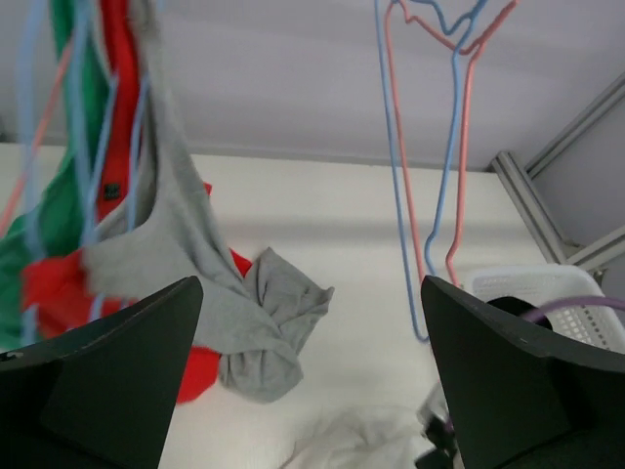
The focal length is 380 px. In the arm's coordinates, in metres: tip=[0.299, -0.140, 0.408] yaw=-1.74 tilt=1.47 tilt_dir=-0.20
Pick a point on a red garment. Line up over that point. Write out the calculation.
Red garment: at (55, 280)
Going straight down, the gripper lands at: (237, 426)
Gap right in the picture ≈ -0.120 m
Gap up in the picture ≈ 0.023 m
Picture right, in the arm's axes = (cos(yaw), sin(yaw)) = (cos(-1.74), sin(-1.74)) = (-0.168, -0.986)
Picture up, in the arm's axes = (-sin(yaw), cos(yaw)) = (0.986, -0.168)
Move = gap right * picture right + gap up * picture up = -0.120 * (-0.168, -0.986) + 0.023 * (0.986, -0.168) = (0.043, 0.114) m
Target = tip + move = (0.299, -0.140) + (0.043, 0.114) = (0.342, -0.026) m
Length of the move = sqrt(0.043^2 + 0.114^2) = 0.122 m
Lined up before the move (within 0.02 m)? 0.122 >= 0.02, so no
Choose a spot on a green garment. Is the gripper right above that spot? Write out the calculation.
Green garment: at (60, 205)
Going straight down, the gripper lands at: (237, 426)
Gap right in the picture ≈ -0.176 m
Gap up in the picture ≈ 0.129 m
Picture right, in the arm's axes = (cos(yaw), sin(yaw)) = (cos(-1.74), sin(-1.74)) = (-0.168, -0.986)
Picture up, in the arm's axes = (-sin(yaw), cos(yaw)) = (0.986, -0.168)
Move = gap right * picture right + gap up * picture up = -0.176 * (-0.168, -0.986) + 0.129 * (0.986, -0.168) = (0.157, 0.152) m
Target = tip + move = (0.299, -0.140) + (0.157, 0.152) = (0.456, 0.012) m
Length of the move = sqrt(0.157^2 + 0.152^2) = 0.219 m
Lined up (within 0.02 m)? 0.219 >= 0.02, so no
